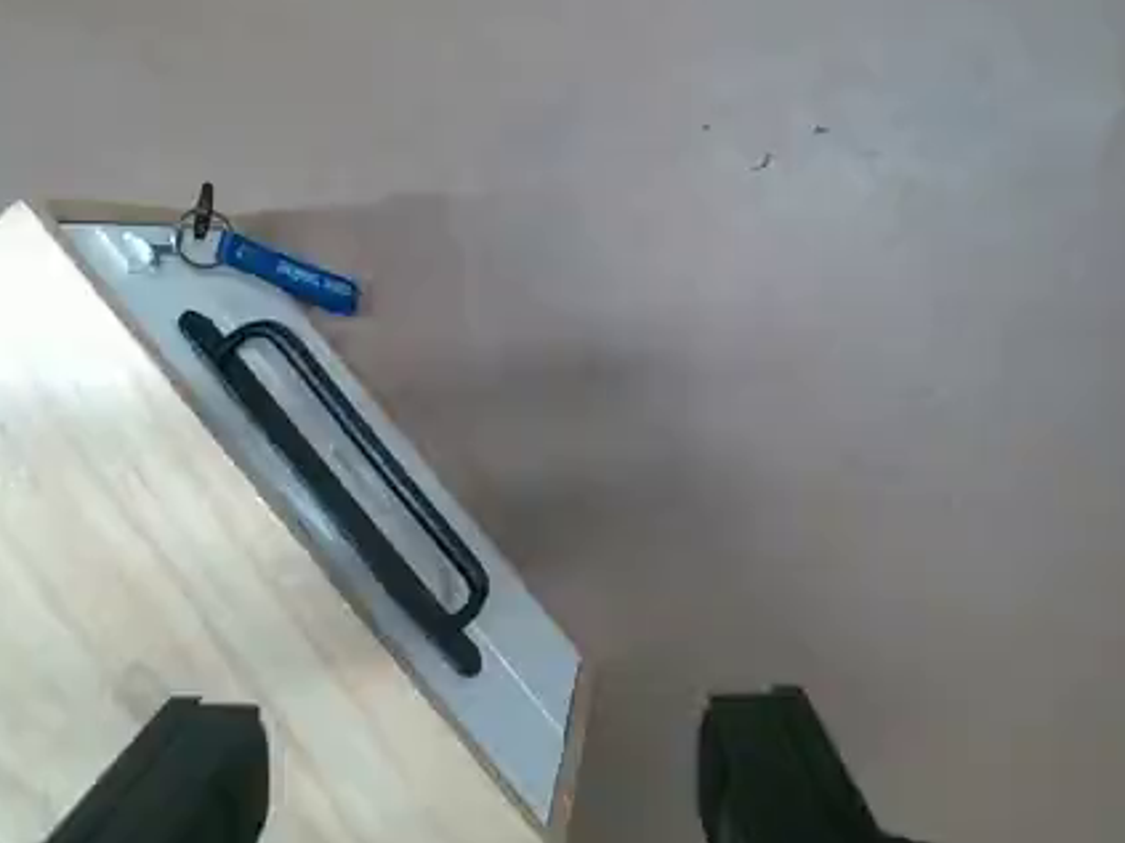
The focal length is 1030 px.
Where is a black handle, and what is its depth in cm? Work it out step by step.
Location: (445, 626)
Opposite edges: (320, 501), (386, 447)
Size in the image = √((386 - 320)² + (501 - 447)²) = 85 px
True size ≈ 3.8 cm
Depth = focal length × true size / size in the image = 1030 × 3.8 / 85 = 46.0 cm
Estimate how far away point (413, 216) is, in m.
0.598
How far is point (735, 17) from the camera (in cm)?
56.4
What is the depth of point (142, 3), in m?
0.599
